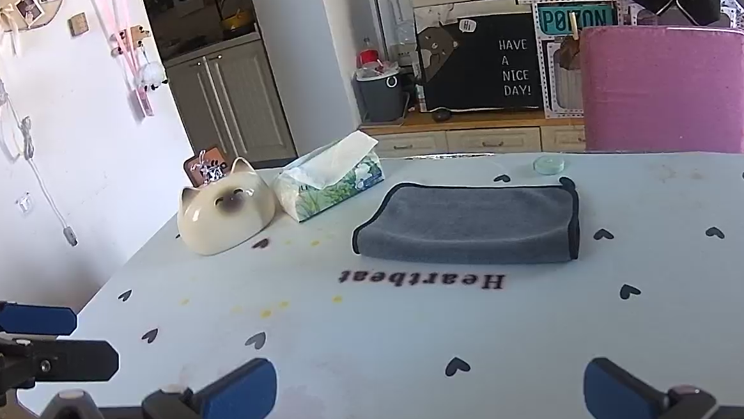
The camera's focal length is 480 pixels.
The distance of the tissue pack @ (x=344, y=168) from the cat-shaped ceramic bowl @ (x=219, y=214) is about 9 in.
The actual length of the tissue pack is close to 7 in.
